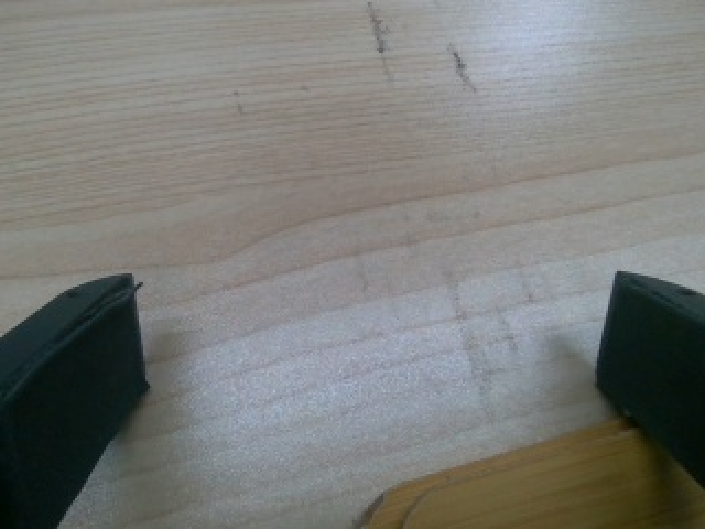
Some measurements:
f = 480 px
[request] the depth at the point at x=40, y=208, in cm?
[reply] 11.3 centimetres or so.
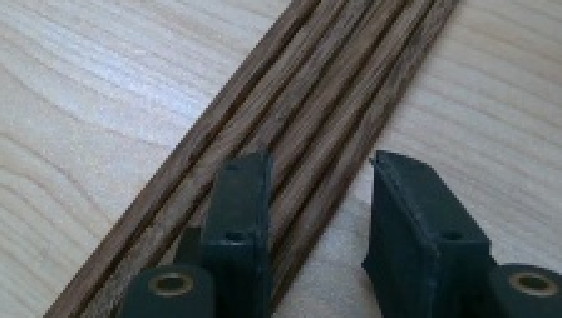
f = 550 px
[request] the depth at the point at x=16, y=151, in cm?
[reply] 13.2 centimetres or so.
